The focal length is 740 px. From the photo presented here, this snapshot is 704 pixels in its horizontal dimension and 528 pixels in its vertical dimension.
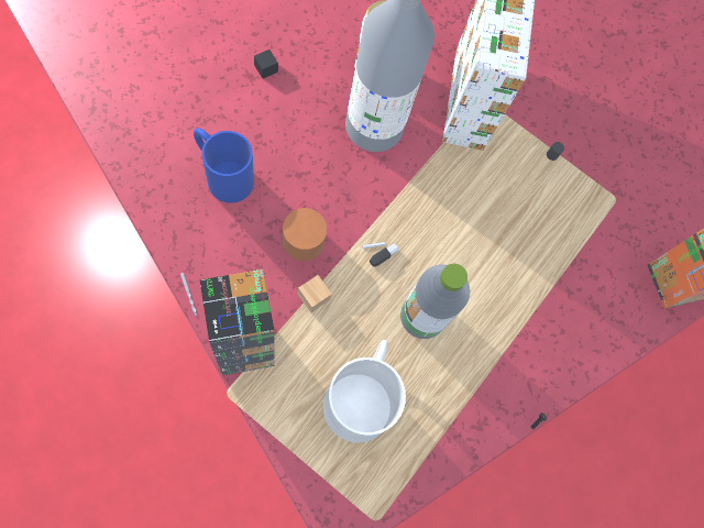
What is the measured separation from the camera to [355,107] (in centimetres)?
102.0

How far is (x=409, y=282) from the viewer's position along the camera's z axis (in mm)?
1043

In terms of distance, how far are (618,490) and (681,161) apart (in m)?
1.046

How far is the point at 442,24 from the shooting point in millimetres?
1184

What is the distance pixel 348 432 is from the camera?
88.9cm

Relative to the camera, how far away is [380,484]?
3.127 feet

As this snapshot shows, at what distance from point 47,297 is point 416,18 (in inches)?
54.65

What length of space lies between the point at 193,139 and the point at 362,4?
354 millimetres

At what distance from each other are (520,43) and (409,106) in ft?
0.540

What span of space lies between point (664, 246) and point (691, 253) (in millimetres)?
122

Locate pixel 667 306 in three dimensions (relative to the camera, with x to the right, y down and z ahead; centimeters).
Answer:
(45.2, 6.1, 106.0)

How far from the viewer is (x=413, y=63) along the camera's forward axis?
887 millimetres

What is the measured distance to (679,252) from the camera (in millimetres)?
1004

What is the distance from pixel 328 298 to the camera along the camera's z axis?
100.4 centimetres

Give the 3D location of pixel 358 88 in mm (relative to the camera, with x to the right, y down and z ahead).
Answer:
(8, -232, 979)

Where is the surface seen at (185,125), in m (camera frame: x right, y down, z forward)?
(-0.244, -0.202, 1.084)

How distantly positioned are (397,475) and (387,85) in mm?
500

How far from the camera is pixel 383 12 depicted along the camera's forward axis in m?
0.857
